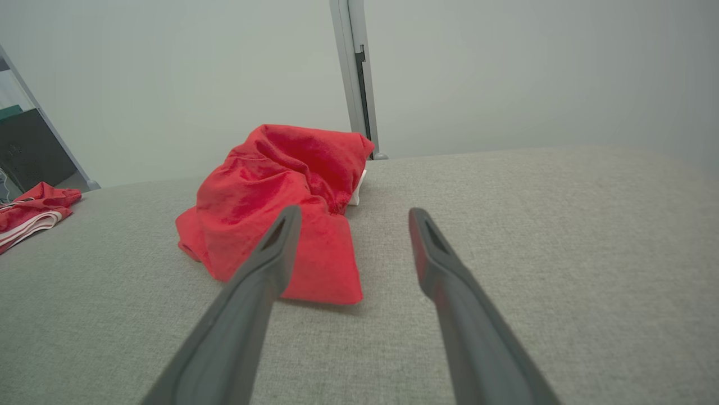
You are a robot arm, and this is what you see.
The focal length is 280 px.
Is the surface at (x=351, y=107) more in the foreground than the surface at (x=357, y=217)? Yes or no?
No.
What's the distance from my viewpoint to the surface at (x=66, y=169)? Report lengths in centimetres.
162.0 cm.
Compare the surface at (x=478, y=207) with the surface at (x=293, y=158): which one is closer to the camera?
The surface at (x=293, y=158).
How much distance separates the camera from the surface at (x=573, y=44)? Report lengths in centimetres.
51.3 cm.
